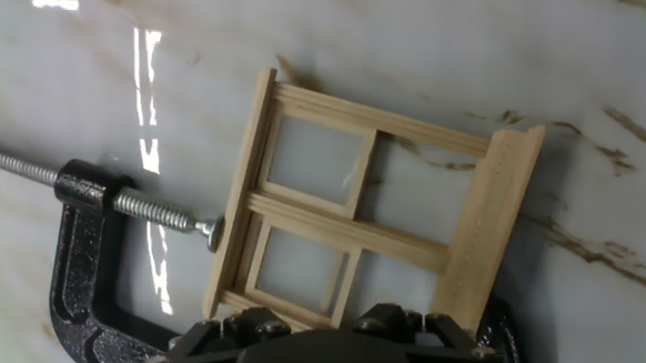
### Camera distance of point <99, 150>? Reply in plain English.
I'd estimate 13.0 in.

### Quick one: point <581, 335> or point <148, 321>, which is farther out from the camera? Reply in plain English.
Looks like point <148, 321>.

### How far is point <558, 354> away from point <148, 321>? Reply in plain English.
That's roughly 9.7 in.

